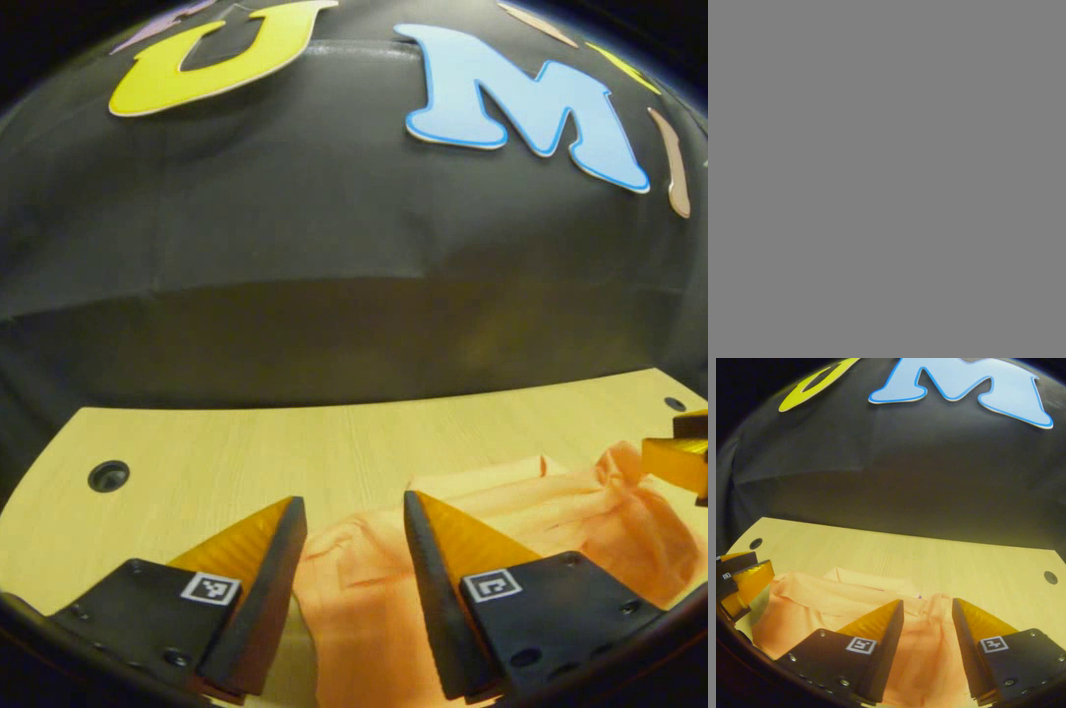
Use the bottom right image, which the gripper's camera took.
(1) What's the distance between the shirt at x=834, y=596 and the wall at x=927, y=480? I need it in millimeters.
Solution: 289 millimetres
(2) Less than 500 millimetres between the lens and the spot at pixel x=853, y=442? (yes/no)
Solution: yes
(3) i need the depth for the shirt at x=834, y=596
I need it in millimeters.
Solution: 231 millimetres
(4) The wall at x=927, y=480: more than 100 millimetres from the lens or not? (yes/no)
Solution: yes
(5) please estimate depth for the spot at pixel x=888, y=614
I need it in millimeters.
Solution: 108 millimetres
(6) Say the depth of the table at x=1004, y=576. I need it in millimeters.
Solution: 260 millimetres
